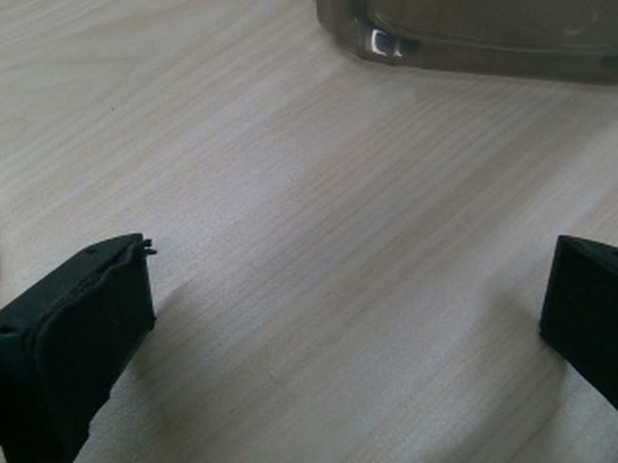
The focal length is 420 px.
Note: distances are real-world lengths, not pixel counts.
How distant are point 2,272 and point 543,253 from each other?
14.0cm

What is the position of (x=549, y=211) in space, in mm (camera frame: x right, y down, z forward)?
(66, -6, 114)

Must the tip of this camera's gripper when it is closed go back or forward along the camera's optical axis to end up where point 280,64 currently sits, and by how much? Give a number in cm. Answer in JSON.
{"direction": "forward", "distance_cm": 2.3}

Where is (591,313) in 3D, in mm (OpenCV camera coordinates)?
(50, 15, 74)

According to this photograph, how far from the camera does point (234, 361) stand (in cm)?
9.7

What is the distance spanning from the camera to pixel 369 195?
0.116m

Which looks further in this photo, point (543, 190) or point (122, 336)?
point (543, 190)

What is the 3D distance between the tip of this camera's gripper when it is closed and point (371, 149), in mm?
34

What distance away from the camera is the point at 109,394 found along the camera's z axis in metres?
0.074

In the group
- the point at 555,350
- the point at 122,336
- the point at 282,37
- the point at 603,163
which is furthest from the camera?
the point at 282,37

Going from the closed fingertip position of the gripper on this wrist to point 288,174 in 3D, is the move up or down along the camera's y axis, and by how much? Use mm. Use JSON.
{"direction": "up", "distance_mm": 24}

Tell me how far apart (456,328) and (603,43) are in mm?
111

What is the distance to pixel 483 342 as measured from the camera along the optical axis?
0.099 metres

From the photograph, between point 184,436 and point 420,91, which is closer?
point 184,436

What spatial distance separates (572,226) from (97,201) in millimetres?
129

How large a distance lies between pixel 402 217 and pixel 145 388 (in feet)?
0.250

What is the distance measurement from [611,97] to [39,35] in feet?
0.623

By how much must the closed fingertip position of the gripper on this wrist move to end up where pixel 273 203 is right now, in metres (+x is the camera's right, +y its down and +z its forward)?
(-0.019, -0.015, 0.002)

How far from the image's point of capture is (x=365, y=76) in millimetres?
135

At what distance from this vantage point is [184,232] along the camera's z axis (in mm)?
111

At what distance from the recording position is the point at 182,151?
0.122 metres

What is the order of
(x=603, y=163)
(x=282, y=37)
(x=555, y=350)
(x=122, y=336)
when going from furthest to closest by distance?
(x=282, y=37) > (x=603, y=163) > (x=555, y=350) > (x=122, y=336)

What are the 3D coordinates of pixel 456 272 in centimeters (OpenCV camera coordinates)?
(3.7, 1.1, 10.6)

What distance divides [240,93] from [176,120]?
2.1 cm

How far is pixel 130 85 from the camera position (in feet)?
0.437

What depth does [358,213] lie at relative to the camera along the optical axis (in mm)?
114
